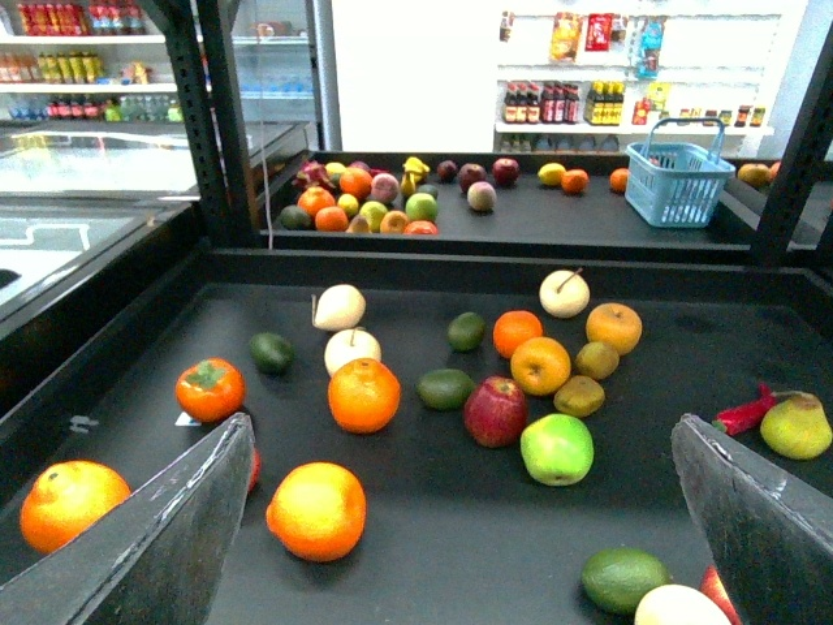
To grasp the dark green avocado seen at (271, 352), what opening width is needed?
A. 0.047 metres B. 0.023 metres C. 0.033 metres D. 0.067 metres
D.
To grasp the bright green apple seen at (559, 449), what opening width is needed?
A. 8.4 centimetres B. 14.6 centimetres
A.
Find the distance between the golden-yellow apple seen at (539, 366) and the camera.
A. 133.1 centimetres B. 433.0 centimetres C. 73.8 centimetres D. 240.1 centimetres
C.
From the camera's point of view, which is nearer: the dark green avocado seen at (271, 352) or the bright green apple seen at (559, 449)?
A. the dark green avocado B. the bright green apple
B.
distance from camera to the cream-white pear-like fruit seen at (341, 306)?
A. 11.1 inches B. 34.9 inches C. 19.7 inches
B.
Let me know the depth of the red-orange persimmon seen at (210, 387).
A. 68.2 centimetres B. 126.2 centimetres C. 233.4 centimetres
A.
